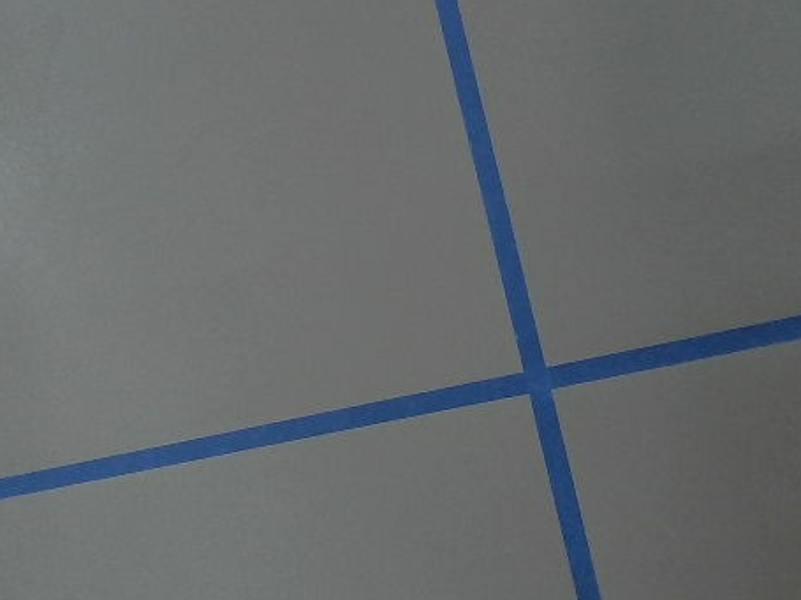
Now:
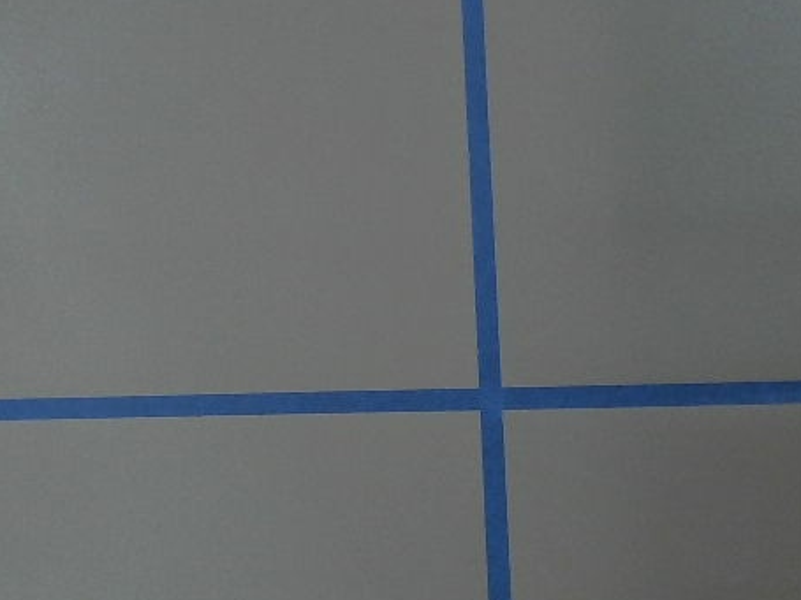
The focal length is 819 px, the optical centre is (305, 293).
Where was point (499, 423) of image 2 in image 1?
[549, 403]
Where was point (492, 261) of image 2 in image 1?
[512, 244]
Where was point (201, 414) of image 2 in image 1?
[258, 445]
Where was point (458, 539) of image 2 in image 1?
[531, 524]
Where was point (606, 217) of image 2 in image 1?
[618, 178]
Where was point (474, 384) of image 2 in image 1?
[518, 369]
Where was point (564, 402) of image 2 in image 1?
[611, 370]
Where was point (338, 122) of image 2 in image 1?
[336, 138]
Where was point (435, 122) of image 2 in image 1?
[430, 119]
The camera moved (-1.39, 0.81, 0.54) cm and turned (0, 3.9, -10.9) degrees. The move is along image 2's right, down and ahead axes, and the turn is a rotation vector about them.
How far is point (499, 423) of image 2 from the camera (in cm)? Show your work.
Match in image 1: (549, 403)
Lens distortion: small
With the camera's turn undone = (549, 403) rotated by (0, -3.9, 10.9) degrees = (465, 439)
Shift in x = 465 − 499 = -34 px
Pixels from centre = 465 − 305 = 160 px
Depth = (focal length × move right − pixels from centre × move ahead) ÷ shift = (819 × (-1.39) − 160 × 0.54) ÷ (-34) = (-1138.41 − 86.4) ÷ (-34) = -1224.81 ÷ (-34) = 36.0 cm
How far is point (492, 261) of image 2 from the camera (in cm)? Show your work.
Match in image 1: (512, 244)
Lens distortion: small
With the camera's turn undone = (512, 244) rotated by (0, -3.9, 10.9) degrees = (459, 279)
Shift in x = 459 − 492 = -33 px
Pixels from centre = 459 − 305 = 154 px
Depth = (focal length × move right − pixels from centre × move ahead) ÷ shift = (819 × (-1.39) − 154 × 0.54) ÷ (-33) = (-1138.41 − 83.16) ÷ (-33) = -1221.57 ÷ (-33) = 37.0 cm
